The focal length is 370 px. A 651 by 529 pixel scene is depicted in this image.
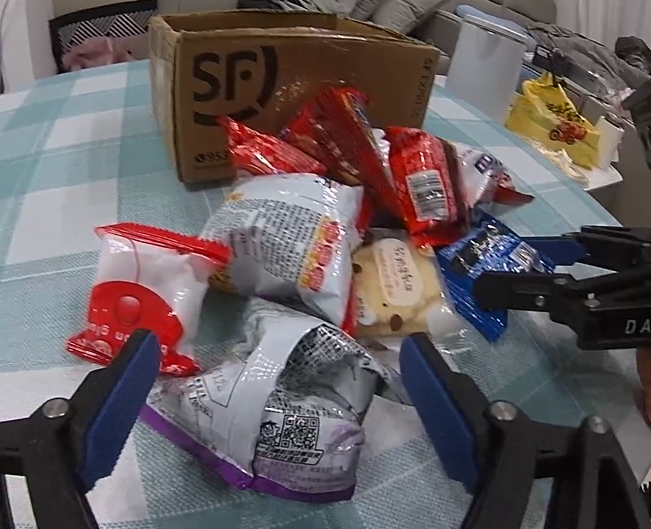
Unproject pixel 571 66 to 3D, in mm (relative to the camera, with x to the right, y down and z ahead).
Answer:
(1215, -887, 1253)

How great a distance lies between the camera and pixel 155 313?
0.167m

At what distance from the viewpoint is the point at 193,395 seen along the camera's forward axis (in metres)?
0.135

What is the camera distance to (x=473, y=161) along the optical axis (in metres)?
0.297

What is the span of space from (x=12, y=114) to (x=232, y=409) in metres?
0.565

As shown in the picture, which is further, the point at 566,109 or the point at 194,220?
the point at 566,109

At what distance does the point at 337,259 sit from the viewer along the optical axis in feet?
0.616

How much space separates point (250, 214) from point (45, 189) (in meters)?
0.236

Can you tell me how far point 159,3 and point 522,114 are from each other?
6.133 feet

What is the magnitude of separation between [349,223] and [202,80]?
0.503 feet

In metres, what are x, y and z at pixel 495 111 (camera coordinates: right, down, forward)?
(0.430, -0.362, 0.776)

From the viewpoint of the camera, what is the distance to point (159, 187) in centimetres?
29.1

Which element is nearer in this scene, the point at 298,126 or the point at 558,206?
the point at 298,126

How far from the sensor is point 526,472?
0.058 m

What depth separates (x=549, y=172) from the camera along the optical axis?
1.539ft

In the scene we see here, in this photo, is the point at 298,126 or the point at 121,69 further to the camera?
the point at 121,69

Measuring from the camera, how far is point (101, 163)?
0.304 meters

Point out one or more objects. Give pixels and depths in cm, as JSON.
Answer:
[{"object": "yellow bag", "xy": [555, 125], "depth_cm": 81.4}, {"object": "open cardboard box", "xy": [288, 83], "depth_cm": 26.3}]
